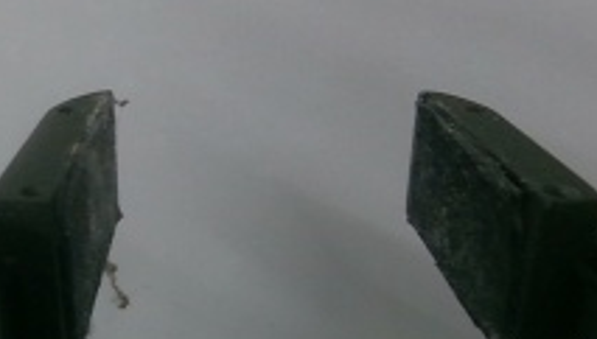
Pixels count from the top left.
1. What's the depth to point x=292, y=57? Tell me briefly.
I'd say 5.9 inches.
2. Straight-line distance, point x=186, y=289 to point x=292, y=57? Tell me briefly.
Close to 2.4 inches.
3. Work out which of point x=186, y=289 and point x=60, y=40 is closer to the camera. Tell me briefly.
That would be point x=186, y=289.
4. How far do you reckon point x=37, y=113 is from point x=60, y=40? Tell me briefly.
Roughly 0.8 inches in a straight line.
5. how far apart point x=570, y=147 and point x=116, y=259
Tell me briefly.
My estimate is 4.0 inches.
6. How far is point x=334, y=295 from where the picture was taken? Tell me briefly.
Around 5.1 inches.
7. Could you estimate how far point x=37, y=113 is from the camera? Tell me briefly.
Its depth is about 5.6 inches.
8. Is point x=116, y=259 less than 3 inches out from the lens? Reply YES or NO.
NO
